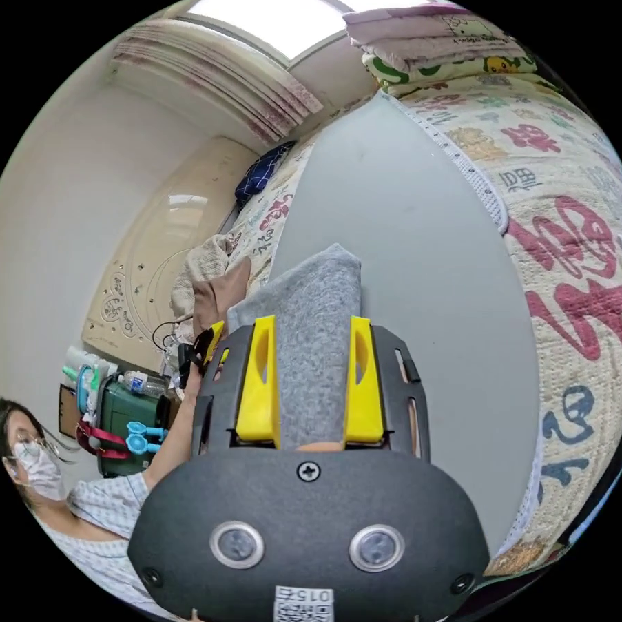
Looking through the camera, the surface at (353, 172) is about 44 centimeters away.
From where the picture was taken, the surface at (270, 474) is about 4 centimeters away.
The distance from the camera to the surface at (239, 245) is 90 centimeters.
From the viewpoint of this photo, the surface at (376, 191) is 34 centimeters away.
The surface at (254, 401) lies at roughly 7 centimeters from the camera.
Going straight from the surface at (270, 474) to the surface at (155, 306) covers 133 centimeters.
